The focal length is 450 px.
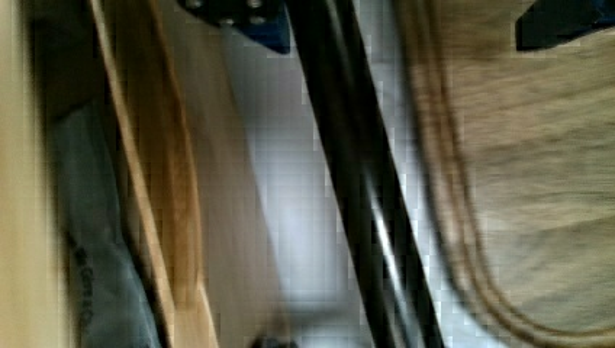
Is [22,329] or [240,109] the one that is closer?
[22,329]

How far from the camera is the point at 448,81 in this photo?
209mm

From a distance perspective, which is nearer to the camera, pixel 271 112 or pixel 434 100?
pixel 434 100

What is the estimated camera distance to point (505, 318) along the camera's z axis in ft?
0.668

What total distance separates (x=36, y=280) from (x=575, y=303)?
20.8 cm

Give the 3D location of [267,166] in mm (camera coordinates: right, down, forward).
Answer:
(-24, -2, 230)

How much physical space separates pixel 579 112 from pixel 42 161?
209 mm

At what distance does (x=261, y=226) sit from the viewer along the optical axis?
0.215 metres

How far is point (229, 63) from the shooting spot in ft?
0.760

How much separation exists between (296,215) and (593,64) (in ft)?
0.509

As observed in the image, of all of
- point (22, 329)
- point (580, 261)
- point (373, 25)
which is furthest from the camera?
point (373, 25)

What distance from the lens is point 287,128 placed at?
0.753ft

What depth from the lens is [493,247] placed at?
0.670 feet

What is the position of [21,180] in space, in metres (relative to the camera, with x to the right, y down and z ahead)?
(-0.067, 0.003, 0.103)

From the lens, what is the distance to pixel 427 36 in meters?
0.211

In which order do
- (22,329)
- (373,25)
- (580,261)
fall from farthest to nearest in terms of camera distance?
(373,25)
(580,261)
(22,329)

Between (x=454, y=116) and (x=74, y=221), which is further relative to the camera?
(x=454, y=116)

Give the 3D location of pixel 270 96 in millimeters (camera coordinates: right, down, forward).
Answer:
(-23, -37, 230)

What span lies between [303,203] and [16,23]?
147mm

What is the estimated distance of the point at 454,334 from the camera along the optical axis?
0.721 feet

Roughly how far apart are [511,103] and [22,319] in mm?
199

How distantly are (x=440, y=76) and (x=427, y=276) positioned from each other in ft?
0.320

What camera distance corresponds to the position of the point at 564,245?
0.202 metres
